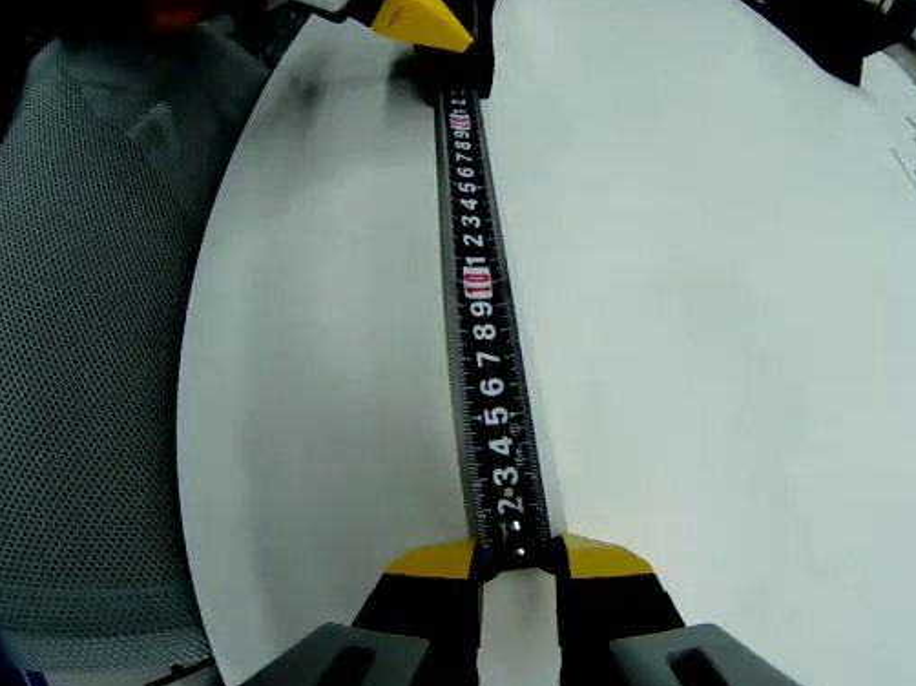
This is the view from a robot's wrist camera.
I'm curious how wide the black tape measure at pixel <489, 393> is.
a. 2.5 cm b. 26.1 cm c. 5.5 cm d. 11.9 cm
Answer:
a
